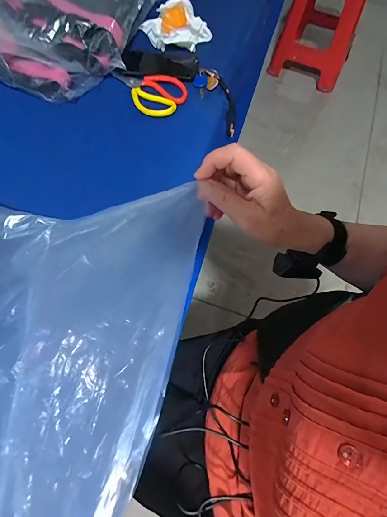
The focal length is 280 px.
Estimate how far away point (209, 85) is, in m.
0.610
